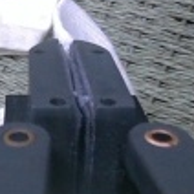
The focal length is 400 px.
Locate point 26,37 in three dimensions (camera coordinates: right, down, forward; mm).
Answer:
(-48, -40, 262)

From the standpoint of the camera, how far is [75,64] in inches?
4.25

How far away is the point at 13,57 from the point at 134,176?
8.32 inches

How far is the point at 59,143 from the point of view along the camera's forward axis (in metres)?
0.083

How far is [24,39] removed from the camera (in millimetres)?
262

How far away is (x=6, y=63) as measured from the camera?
270 millimetres

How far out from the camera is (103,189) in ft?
0.280

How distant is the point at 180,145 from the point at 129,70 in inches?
6.87

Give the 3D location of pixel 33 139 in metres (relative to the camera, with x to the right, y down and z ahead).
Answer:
(-0.011, 0.007, 0.070)

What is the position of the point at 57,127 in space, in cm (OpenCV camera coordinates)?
(-0.8, 0.6, 8.2)

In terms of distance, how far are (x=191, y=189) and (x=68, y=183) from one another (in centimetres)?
3.0

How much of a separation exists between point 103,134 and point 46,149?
17mm

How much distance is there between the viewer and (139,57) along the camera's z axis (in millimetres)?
248

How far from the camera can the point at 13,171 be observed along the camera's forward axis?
6.2cm

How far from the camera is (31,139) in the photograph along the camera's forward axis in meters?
0.070

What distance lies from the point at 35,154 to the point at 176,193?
0.022 m

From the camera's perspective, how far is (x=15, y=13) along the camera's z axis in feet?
0.870
